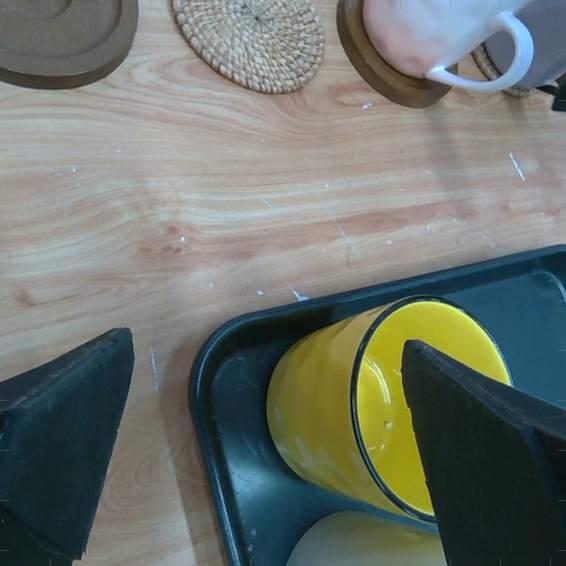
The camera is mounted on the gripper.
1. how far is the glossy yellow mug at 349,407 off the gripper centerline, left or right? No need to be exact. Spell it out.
Right: three centimetres.
